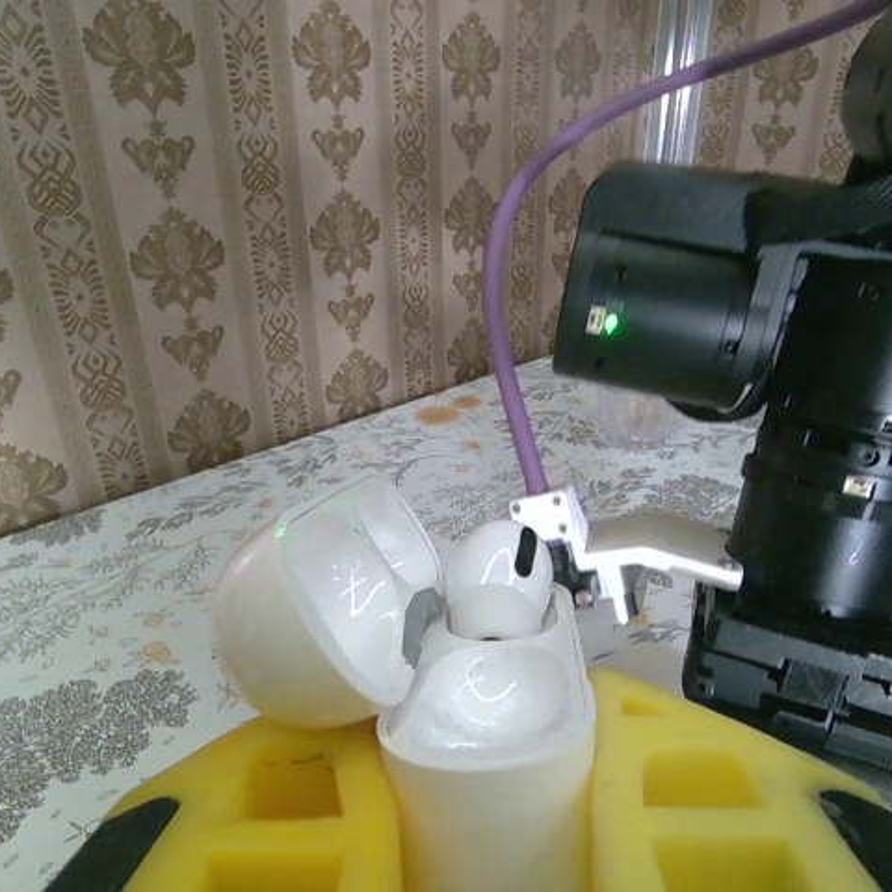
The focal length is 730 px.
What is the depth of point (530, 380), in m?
0.75
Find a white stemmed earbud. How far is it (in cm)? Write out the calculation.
Pixel: (502, 571)
Edge pixels: (445, 579), (550, 579)
Apparent size = 550 - 445 = 105 px
True size ~ 1.3 cm
Depth = focal length * true size / apparent size = 730 * 1.3 / 105 = 9.0 cm
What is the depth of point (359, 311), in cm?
63.9
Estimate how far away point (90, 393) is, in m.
0.51
